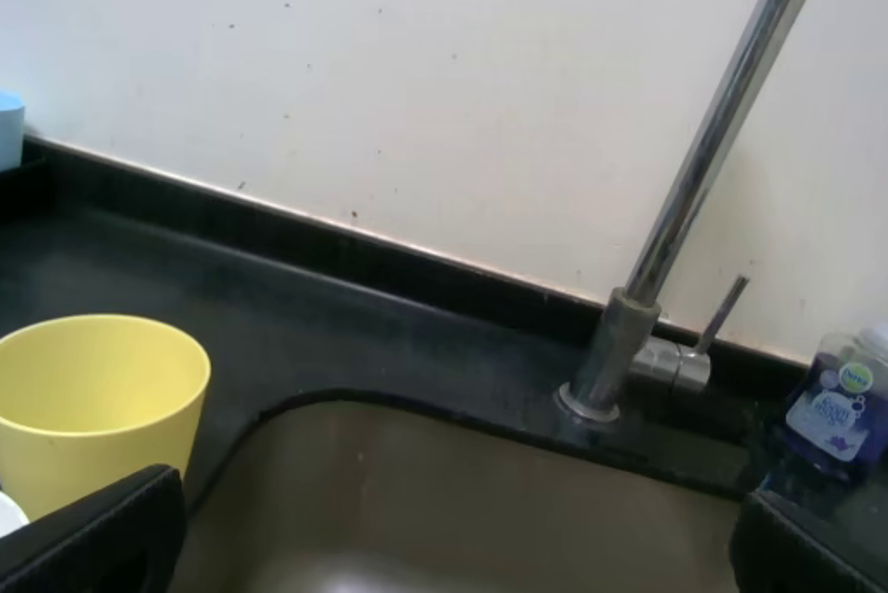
[request] Which side of the image, left or right, is nearer to the yellow cup?
[reply] Left.
[request] Would the faucet have to move rightward in the image to sit directly above or below the yellow cup?
[reply] No.
[request] Would an on-camera flash light the yellow cup less strongly than the faucet?
[reply] No.
[request] If you slide a card upward over the picture from the bottom, which of the faucet or the yellow cup disappears sooner?
[reply] The yellow cup.
[request] Someone says the yellow cup is nearer to the camera than the faucet. Are they right?
[reply] Yes.
[request] Which way, right or left, is the correct direction to pan the camera to centre the faucet?
[reply] Right.
